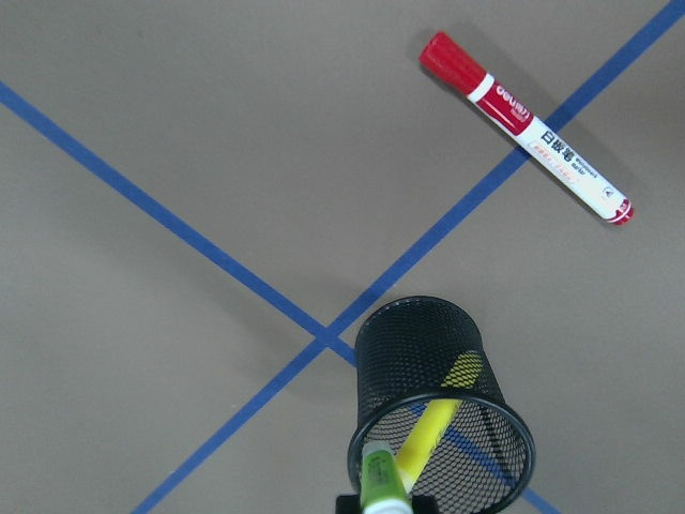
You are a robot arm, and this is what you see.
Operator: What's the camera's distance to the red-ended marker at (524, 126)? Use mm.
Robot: About 250 mm.
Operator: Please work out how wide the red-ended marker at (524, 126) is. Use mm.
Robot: About 16 mm.
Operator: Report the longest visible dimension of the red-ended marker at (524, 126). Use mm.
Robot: About 145 mm.
